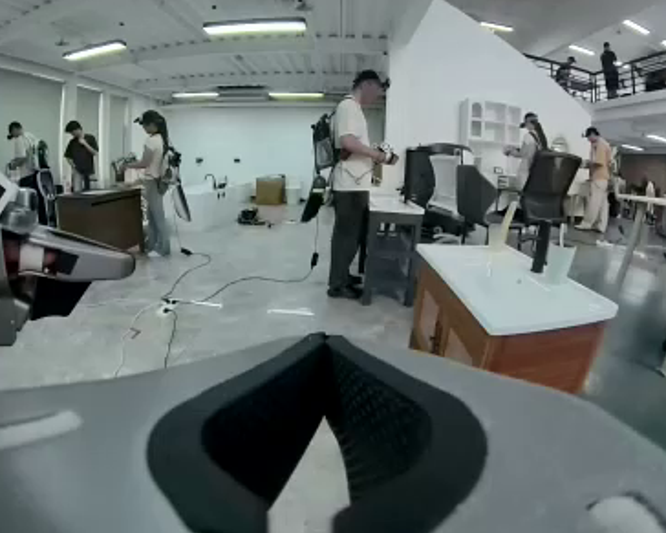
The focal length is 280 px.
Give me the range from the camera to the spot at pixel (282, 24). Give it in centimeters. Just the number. 204.2
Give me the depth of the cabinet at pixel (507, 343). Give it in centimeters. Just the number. 57.6
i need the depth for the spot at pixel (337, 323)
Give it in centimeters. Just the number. 191.6
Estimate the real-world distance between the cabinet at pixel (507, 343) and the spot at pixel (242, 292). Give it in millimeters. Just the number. 2005
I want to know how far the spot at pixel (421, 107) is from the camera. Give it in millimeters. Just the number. 3357
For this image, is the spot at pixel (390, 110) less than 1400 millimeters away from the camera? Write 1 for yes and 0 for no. 0
